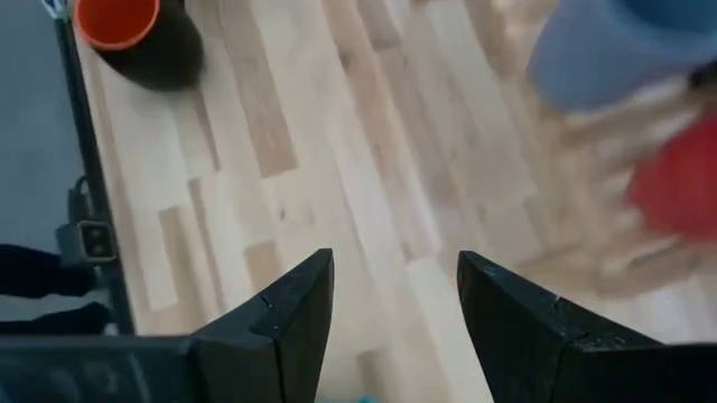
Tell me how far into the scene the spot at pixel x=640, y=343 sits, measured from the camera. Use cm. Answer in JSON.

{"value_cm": 5.7}

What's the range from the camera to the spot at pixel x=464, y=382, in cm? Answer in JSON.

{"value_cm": 39.9}

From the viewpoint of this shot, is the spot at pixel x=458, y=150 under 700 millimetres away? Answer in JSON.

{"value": true}

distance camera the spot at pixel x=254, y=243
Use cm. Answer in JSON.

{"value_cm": 43.2}

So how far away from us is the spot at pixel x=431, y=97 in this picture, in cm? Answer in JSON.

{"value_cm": 45.6}

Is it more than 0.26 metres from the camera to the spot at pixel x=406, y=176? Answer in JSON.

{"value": true}

